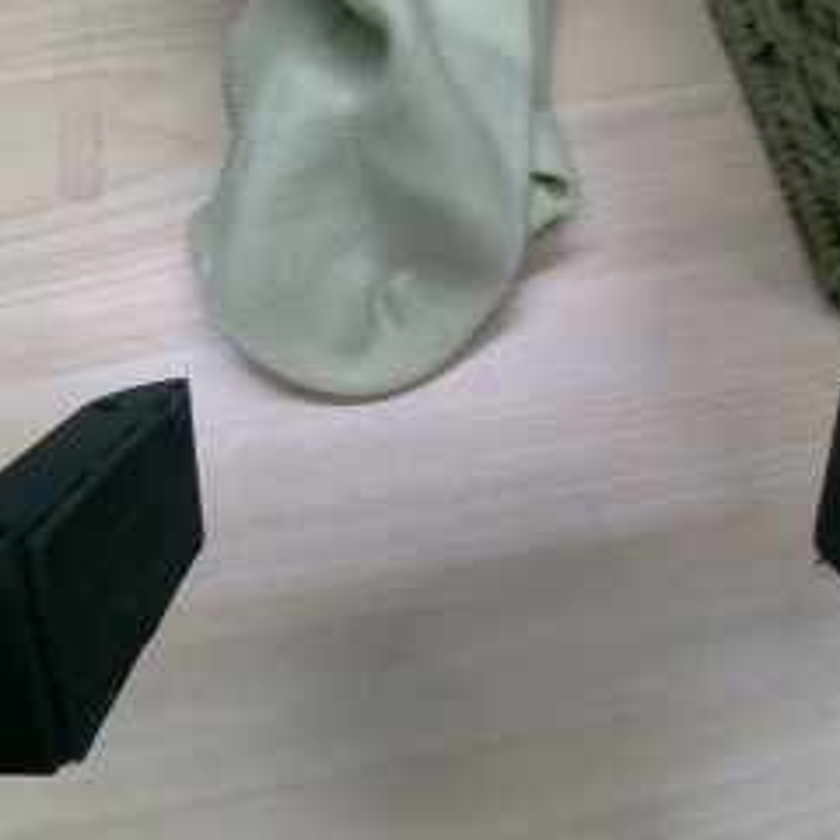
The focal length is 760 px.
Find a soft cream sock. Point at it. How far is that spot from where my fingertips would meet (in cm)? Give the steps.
Where the fingertips would meet: at (526, 434), depth ~ 11.2 cm
Soft cream sock: at (400, 173), depth ~ 13.7 cm
Ahead = object depth - fingertip depth = 13.7 - 11.2 = 2.5 cm
Right of the fingertips ~ -2.0 cm
Down from the fingertips ~ -4.7 cm
Straight-line distance = sqrt(ahead**2 + right**2 + down**2) = sqrt(2.5**2 + (-2.0)**2 + (-4.7)**2) = 5.7 cm
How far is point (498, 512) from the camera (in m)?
0.14
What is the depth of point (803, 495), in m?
0.14
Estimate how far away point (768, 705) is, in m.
0.13
